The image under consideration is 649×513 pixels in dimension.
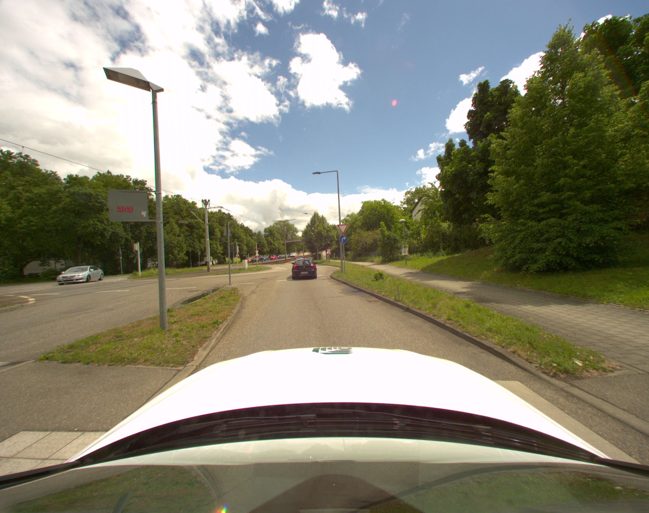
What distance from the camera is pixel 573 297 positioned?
20.8 feet

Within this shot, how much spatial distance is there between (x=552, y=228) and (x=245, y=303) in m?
10.6

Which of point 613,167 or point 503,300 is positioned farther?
point 613,167

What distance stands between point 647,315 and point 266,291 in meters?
11.2

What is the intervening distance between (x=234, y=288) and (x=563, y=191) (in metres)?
13.2

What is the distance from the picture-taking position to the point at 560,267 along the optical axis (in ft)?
28.5

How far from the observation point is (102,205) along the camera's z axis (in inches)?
1225

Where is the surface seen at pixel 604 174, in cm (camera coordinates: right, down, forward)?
(892, -258, 786)

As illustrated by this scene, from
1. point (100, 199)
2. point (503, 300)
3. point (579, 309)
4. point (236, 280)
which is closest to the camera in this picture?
point (579, 309)

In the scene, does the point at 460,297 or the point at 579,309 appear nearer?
the point at 579,309

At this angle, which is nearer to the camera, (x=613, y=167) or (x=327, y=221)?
(x=613, y=167)

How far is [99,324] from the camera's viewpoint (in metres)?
6.04

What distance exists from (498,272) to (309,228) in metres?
39.0

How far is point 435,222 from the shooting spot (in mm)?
30749

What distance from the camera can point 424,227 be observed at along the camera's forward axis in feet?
99.9

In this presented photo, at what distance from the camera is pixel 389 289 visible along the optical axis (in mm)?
9179

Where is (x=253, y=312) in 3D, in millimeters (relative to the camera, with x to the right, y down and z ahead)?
(-2146, 1624, 6891)

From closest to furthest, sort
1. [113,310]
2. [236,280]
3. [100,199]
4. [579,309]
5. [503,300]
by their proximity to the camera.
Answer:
[579,309] → [503,300] → [113,310] → [236,280] → [100,199]

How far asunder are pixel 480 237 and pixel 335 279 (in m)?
8.26

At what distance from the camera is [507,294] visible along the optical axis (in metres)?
7.32

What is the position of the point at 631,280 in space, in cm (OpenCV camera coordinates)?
(768, 64, 618)

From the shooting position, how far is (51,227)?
92.8 ft

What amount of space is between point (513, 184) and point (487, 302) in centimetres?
566
